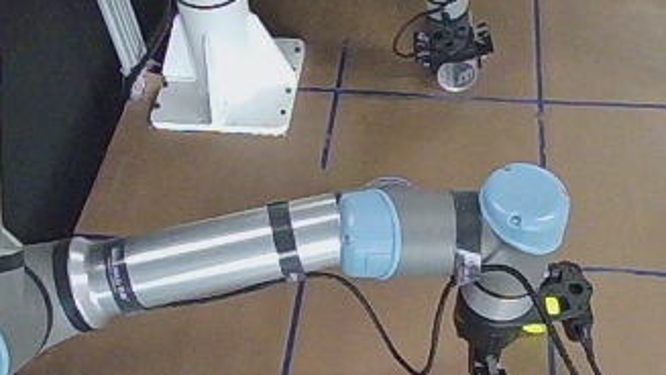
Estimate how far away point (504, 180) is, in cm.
62.7
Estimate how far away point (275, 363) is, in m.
1.133
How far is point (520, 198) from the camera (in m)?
0.617
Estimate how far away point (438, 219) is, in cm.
62.6
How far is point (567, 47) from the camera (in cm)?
155.7
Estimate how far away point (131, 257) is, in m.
0.730
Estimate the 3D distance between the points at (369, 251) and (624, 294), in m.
0.697
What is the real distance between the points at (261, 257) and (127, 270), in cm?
12.9
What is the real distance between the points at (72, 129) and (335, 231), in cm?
94.1
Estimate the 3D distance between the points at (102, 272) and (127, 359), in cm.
45.2
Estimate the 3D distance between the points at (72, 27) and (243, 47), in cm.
32.4
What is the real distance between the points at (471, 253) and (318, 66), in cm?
100.7
